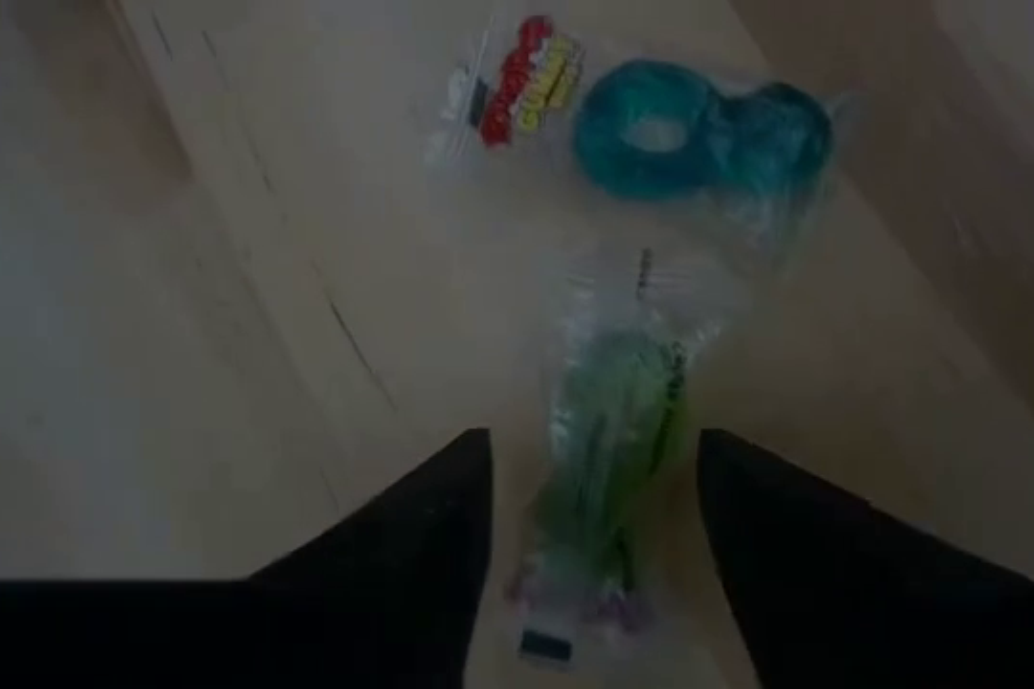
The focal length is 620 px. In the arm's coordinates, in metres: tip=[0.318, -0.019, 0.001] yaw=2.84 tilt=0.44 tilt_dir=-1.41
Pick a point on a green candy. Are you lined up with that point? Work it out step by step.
Green candy: pixel (611, 450)
Going straight down, the gripper lands at: (608, 447)
Gap right in the image ≈ 0.000 m
Gap up in the image ≈ -0.001 m
Image right, in the arm's axes = (cos(yaw), sin(yaw)) = (cos(2.84), sin(2.84)) = (-0.955, 0.297)
Image up, in the arm's axes = (-sin(yaw), cos(yaw)) = (-0.297, -0.955)
Move = gap right * image right + gap up * image up = 0.000 * (-0.955, 0.297) + (-0.001) * (-0.297, -0.955) = (0.000, 0.001) m
Target = tip + move = (0.318, -0.019) + (0.000, 0.001) = (0.318, -0.018) m
Distance to move = sqrt(0.000^2 + 0.001^2) = 0.001 m
Lined up (within 0.02 m)? 0.001 < 0.02, so yes
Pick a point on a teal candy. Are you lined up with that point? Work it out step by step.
Teal candy: pixel (692, 134)
Going straight down, the gripper lands at: (608, 447)
Gap right in the image ≈ 0.015 m
Gap up in the image ≈ 0.056 m
Image right, in the arm's axes = (cos(yaw), sin(yaw)) = (cos(2.84), sin(2.84)) = (-0.955, 0.297)
Image up, in the arm's axes = (-sin(yaw), cos(yaw)) = (-0.297, -0.955)
Move = gap right * image right + gap up * image up = 0.015 * (-0.955, 0.297) + 0.056 * (-0.297, -0.955) = (-0.031, -0.049) m
Target = tip + move = (0.318, -0.019) + (-0.031, -0.049) = (0.287, -0.068) m
Distance to move = sqrt((-0.031)^2 + (-0.049)^2) = 0.058 m
Lined up (within 0.02 m)? 0.058 >= 0.02, so no
